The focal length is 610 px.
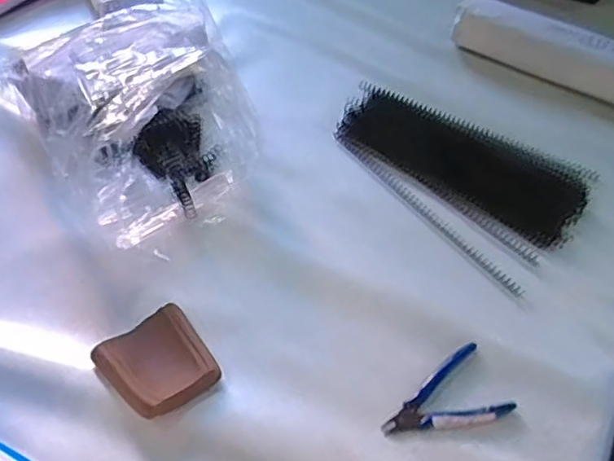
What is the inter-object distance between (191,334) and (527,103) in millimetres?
530

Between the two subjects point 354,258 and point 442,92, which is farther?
point 442,92

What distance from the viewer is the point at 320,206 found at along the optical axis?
0.693m

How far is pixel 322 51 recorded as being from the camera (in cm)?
82.3

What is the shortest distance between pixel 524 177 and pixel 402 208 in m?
0.145

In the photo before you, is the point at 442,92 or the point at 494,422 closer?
the point at 494,422

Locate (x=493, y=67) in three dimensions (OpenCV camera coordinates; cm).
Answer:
(25.2, -22.2, 82.4)

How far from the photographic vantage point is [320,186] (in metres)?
0.704

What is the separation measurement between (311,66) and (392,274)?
0.316 meters

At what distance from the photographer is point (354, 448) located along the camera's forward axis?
1.763ft

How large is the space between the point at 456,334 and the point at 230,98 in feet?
1.132

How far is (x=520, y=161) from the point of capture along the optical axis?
708 millimetres

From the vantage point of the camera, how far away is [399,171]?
71.6 cm

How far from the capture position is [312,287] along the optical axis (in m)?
0.638

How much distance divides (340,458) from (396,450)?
1.99 inches

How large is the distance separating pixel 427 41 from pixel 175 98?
37.1cm

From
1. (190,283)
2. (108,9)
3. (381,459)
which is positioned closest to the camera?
(381,459)

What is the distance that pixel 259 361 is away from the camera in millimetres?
574

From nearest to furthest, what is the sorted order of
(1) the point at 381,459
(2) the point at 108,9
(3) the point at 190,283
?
(1) the point at 381,459 < (3) the point at 190,283 < (2) the point at 108,9

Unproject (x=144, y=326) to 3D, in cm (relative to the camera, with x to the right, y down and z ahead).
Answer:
(-15.3, 9.0, 57.0)

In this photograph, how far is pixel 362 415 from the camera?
55.5cm

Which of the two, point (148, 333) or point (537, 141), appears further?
point (537, 141)

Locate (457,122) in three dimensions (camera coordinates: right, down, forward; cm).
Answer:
(18.3, -13.1, 73.8)
